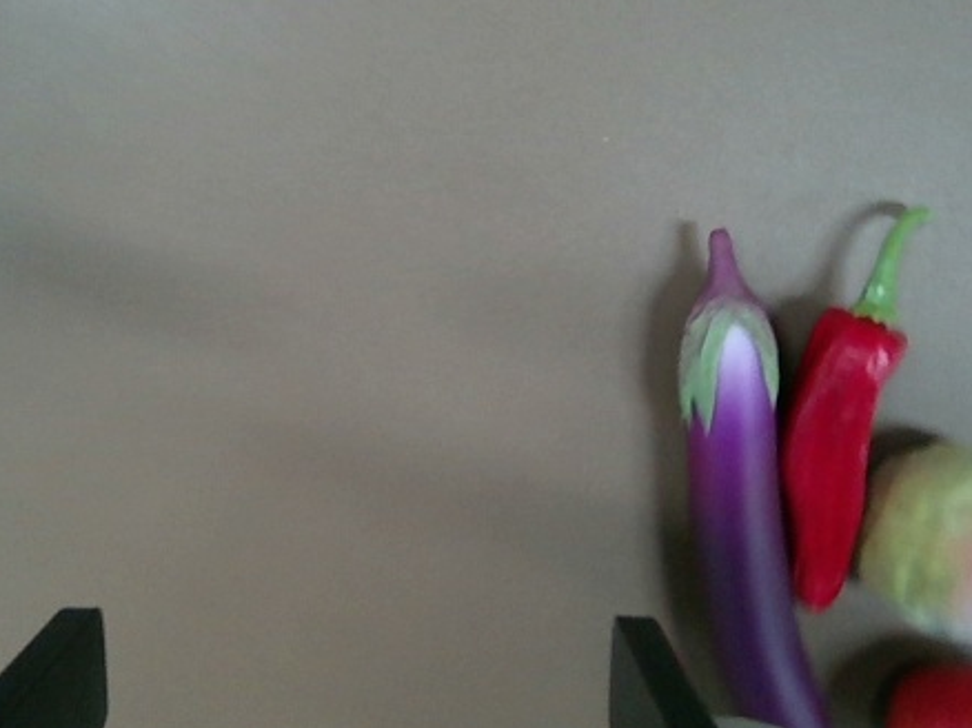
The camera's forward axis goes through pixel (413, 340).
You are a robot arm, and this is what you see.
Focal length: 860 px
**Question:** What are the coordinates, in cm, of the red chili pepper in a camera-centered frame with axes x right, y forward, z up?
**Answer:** (17.4, 33.5, -0.3)

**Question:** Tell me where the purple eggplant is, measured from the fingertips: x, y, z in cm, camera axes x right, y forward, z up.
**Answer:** (13.2, 16.8, 4.9)

